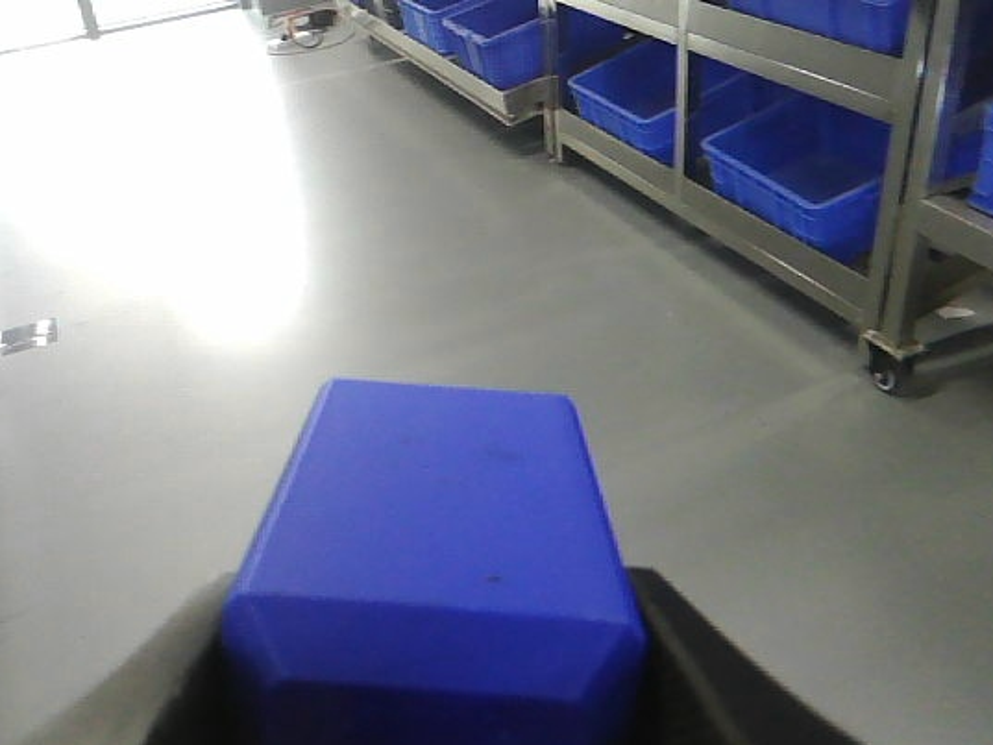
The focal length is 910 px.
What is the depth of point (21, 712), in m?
1.366
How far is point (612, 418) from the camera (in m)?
1.751
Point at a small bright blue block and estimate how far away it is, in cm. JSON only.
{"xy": [431, 557], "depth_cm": 10.3}
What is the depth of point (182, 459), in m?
1.821
